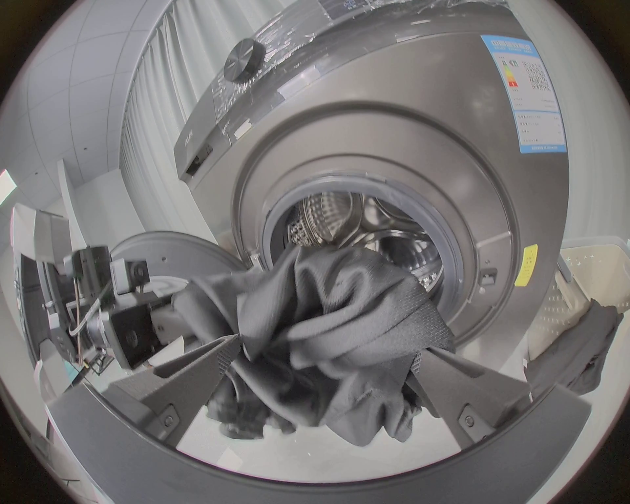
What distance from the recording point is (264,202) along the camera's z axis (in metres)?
0.252

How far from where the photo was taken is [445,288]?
18.1 centimetres

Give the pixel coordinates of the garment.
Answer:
(328, 316)

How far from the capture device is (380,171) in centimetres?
15.5

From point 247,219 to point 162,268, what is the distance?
0.625ft

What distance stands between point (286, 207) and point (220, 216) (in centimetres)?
17.0

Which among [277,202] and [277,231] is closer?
[277,202]

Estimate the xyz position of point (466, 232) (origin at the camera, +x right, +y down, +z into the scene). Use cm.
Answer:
(15.7, -2.0, 14.1)

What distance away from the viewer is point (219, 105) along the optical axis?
6.69 inches

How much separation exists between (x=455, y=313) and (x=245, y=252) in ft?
1.269

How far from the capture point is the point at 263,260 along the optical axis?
32.8 cm

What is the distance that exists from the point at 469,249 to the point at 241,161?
305 mm

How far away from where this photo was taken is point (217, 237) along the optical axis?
36.3 centimetres

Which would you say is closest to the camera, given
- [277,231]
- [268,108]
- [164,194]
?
[268,108]

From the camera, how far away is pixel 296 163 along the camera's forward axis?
0.194 meters

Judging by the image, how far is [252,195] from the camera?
9.92 inches

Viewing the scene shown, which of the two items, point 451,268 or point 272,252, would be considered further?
point 272,252

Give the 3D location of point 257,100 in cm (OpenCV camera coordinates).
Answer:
(-6.7, -17.5, 15.1)
